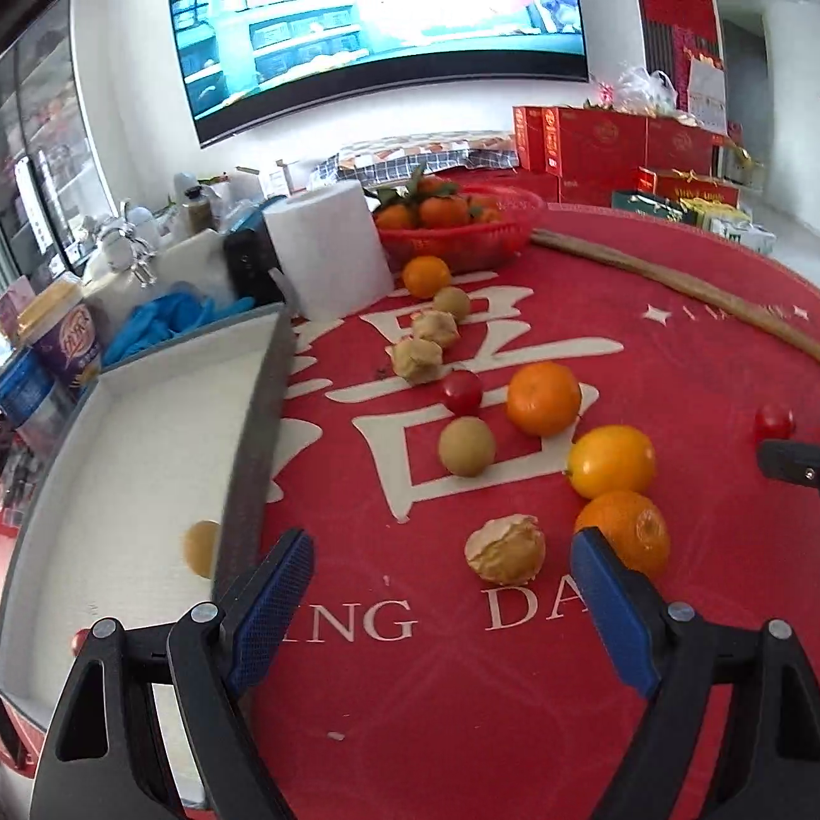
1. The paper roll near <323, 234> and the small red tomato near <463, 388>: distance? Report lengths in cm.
About 16.2 centimeters.
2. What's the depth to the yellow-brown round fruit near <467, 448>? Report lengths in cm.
About 16.4 centimeters.
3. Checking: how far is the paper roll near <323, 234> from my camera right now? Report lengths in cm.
About 24.4 centimeters.
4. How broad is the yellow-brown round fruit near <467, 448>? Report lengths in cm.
About 2.4 centimeters.
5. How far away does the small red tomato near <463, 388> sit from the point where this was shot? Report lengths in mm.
About 192 millimeters.
